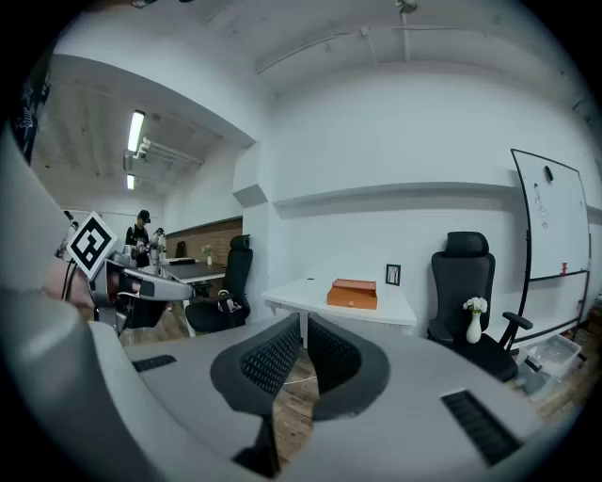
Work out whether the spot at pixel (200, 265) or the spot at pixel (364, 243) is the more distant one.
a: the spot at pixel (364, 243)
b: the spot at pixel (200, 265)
b: the spot at pixel (200, 265)
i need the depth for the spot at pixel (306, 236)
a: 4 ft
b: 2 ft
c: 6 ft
c: 6 ft
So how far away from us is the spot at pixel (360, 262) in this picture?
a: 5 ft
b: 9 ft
a: 5 ft
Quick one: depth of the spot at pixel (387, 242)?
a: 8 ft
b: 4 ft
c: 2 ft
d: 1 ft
b: 4 ft
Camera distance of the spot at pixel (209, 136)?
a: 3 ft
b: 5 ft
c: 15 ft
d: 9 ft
d: 9 ft
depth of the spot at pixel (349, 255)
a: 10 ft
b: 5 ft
b: 5 ft
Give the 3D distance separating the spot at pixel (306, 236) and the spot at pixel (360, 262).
2 ft.
